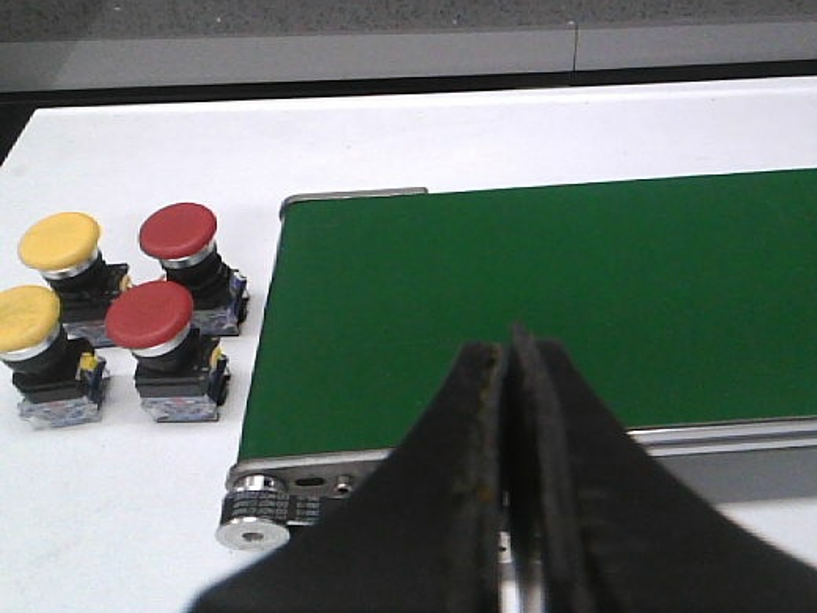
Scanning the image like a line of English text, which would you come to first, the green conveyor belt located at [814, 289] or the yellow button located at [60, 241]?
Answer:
The yellow button
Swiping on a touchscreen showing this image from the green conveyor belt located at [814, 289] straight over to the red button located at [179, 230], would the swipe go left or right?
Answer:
Left
